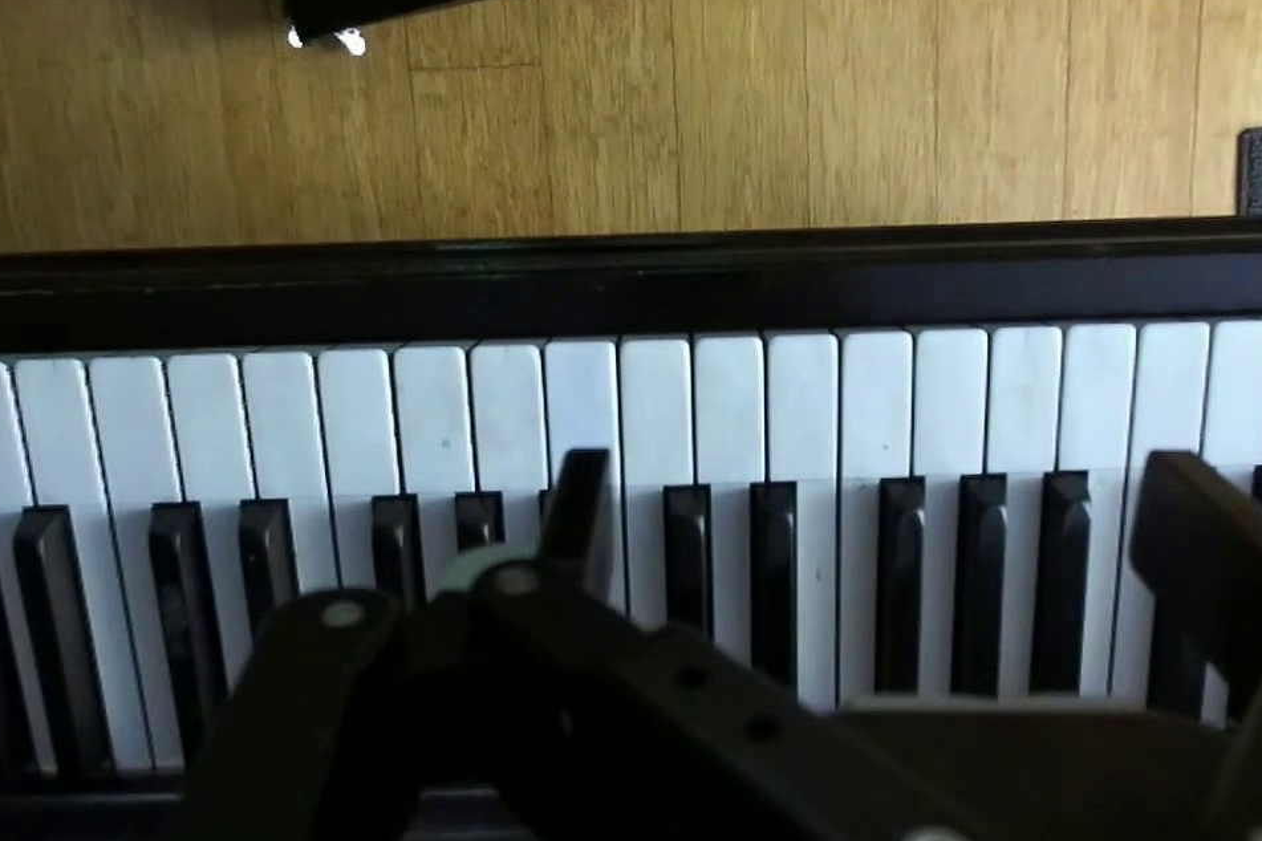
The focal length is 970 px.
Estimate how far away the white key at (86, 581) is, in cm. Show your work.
Real size ≈ 14.4 cm
Opposite edges: (45, 360), (122, 772)
Apparent size = √((122 - 45)² + (772 - 360)²) = 419 px
Depth = focal length · real size / apparent size = 970 · 14.4 / 419 = 33.3 cm
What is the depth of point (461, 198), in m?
1.038
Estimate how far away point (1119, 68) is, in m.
1.016
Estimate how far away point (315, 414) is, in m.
0.309
